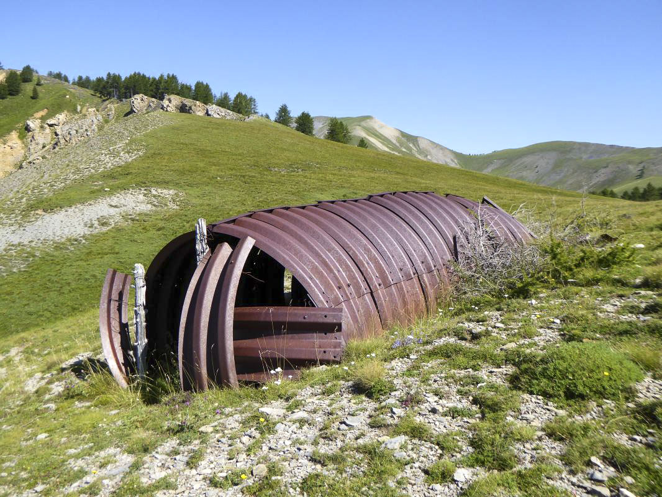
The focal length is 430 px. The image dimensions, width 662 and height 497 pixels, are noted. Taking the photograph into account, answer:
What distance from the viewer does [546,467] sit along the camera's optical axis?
3.49 m

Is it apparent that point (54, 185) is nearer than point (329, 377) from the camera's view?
No

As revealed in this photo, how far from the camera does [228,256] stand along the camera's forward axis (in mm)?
6977

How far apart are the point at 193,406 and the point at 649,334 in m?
5.99

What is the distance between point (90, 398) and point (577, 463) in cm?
786

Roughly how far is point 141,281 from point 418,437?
5783 mm

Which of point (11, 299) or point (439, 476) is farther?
point (11, 299)

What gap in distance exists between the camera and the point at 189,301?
6750 millimetres

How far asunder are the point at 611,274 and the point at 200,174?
129ft

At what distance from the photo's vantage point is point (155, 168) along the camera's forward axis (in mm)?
42406

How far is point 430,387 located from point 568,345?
173 centimetres

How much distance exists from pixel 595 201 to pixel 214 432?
34742mm

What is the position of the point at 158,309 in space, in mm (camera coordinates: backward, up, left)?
(-8766, -1242, 3549)

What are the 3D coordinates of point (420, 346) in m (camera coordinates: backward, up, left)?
(-6.46, -1.49, -1.35)

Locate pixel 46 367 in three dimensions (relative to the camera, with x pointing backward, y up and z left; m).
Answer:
(-10.57, -2.94, 7.04)

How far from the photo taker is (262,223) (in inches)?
297

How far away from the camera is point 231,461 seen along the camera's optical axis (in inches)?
171

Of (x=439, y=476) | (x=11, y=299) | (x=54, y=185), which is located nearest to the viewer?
(x=439, y=476)

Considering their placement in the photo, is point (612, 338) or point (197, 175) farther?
point (197, 175)

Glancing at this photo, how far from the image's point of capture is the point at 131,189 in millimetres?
36344

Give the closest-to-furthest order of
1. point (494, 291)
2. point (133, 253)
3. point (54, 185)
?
point (494, 291) → point (133, 253) → point (54, 185)

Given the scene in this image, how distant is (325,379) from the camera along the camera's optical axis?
5.90 metres

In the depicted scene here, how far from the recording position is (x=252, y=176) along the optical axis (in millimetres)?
43000
